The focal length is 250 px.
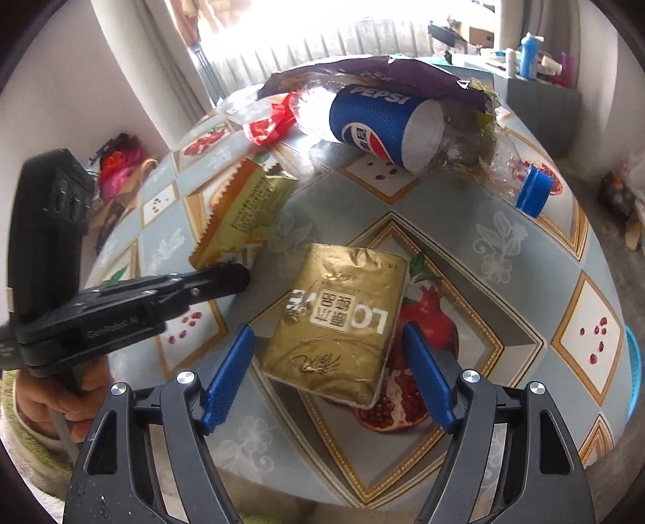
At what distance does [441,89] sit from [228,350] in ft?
0.573

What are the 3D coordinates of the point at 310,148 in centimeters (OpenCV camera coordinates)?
(-2.1, -12.5, 24.3)

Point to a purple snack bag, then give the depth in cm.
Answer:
(363, 71), 12.9 cm

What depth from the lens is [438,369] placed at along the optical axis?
8.0cm

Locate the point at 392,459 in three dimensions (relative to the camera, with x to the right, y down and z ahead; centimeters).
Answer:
(3.0, 9.4, 9.1)

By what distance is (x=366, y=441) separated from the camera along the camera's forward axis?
9.9cm

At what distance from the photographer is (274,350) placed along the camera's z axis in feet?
0.348

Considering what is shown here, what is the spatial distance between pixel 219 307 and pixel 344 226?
0.344 ft

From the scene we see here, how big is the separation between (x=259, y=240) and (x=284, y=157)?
4.83 inches

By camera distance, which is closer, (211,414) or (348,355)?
(211,414)

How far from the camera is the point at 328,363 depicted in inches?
3.85

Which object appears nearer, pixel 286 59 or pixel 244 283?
pixel 244 283

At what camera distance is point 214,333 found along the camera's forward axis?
15.1cm

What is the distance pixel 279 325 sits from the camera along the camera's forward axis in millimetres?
111

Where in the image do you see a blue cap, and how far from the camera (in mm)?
[534, 191], 108 mm

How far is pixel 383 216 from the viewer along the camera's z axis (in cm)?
17.0

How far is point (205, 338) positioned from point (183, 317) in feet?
0.105

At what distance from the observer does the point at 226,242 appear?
14.3 cm

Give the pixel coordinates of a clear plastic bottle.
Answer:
(363, 120)

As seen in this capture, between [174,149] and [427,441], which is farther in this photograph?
[174,149]
